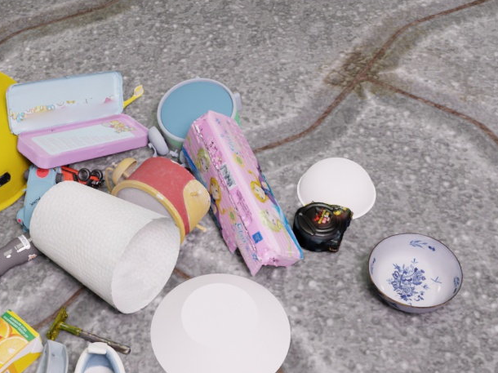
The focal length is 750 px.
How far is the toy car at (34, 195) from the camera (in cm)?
106.0
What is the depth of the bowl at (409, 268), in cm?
94.1
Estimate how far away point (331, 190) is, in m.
1.042
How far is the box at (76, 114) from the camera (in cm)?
111.9
